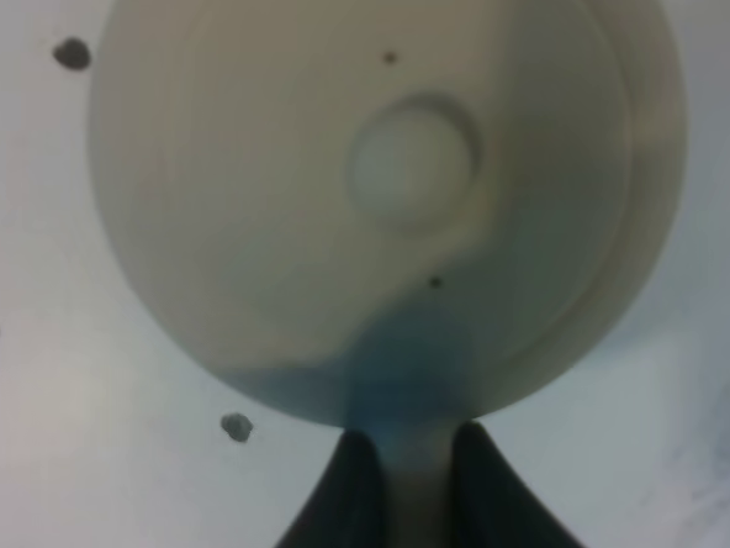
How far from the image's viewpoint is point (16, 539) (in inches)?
7.33

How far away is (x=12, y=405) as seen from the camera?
0.579 ft

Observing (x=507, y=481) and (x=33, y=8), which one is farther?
(x=33, y=8)

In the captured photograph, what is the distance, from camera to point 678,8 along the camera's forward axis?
0.173 metres

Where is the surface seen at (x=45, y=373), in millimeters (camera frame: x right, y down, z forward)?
(-75, 23, 176)

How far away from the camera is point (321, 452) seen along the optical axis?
18.3cm

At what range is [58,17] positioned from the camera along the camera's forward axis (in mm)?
162

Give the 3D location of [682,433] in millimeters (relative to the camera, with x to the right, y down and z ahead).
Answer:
(81, 41, 190)

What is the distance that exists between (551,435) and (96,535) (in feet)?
0.381

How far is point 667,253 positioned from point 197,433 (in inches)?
4.80

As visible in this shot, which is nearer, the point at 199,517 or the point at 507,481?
the point at 507,481

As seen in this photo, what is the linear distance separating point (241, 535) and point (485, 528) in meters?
0.120

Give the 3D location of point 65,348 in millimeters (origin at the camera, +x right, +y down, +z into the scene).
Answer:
(-70, 17, 175)

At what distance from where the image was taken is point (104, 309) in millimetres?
174

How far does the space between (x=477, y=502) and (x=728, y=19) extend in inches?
5.63

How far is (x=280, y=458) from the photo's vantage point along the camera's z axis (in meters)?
0.184

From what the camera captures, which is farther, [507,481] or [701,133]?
[701,133]

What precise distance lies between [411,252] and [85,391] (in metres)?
0.084

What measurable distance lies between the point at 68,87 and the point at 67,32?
1.1 centimetres

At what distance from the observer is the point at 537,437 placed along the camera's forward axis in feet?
0.614

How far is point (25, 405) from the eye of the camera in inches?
6.96
